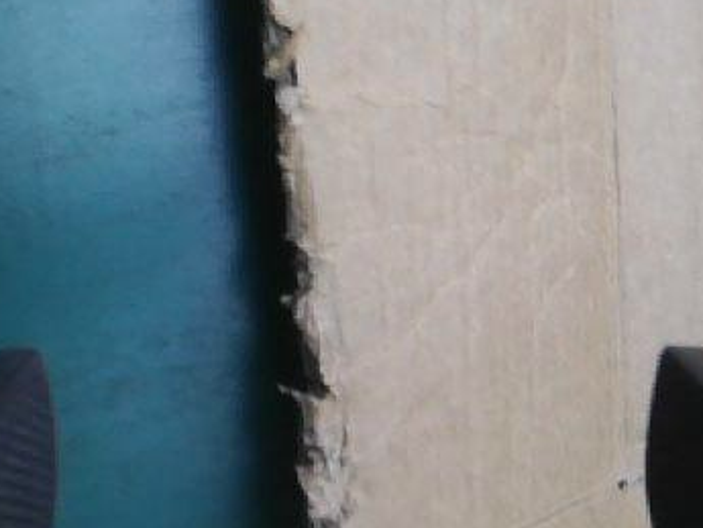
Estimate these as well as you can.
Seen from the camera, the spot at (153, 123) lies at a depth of 206 millimetres.
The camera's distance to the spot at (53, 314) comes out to 205 millimetres.
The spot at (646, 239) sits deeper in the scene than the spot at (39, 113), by 61 millimetres.
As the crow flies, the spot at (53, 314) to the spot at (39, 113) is 41 millimetres.
